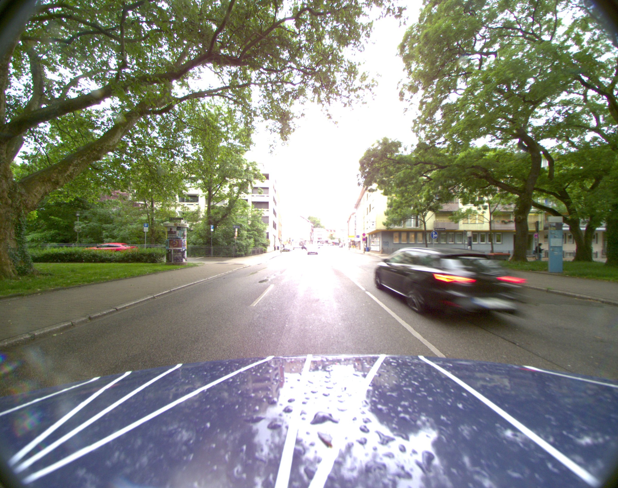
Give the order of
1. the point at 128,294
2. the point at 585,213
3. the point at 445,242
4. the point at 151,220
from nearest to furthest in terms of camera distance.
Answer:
the point at 128,294, the point at 585,213, the point at 151,220, the point at 445,242

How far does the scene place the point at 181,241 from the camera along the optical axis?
14.1m

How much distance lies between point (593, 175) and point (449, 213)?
2015 cm

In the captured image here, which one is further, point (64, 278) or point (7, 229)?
point (64, 278)

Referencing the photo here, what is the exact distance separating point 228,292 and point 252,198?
4068 cm

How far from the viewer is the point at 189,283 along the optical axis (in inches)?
365

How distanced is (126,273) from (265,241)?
24.4 metres

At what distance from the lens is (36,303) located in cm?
585

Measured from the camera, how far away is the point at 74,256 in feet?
52.0

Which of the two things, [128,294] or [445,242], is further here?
[445,242]

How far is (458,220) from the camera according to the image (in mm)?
28408

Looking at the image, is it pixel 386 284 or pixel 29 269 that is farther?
pixel 29 269

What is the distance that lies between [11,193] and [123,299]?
5.26 meters

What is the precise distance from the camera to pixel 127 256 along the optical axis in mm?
16176

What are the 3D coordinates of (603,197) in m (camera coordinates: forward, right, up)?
(9.80, 13.25, 2.20)

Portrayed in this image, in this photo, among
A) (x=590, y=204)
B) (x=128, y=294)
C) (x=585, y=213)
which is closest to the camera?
(x=128, y=294)

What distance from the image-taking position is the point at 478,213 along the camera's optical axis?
1143 inches

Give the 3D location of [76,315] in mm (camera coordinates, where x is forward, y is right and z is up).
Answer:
(5105, -5498, -1632)

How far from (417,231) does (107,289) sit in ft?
120

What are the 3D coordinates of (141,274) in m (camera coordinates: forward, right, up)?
(10.30, -8.00, -1.33)

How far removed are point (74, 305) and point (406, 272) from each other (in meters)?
8.78

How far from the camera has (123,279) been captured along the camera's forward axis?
9.16m

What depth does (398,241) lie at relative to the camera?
34.7m
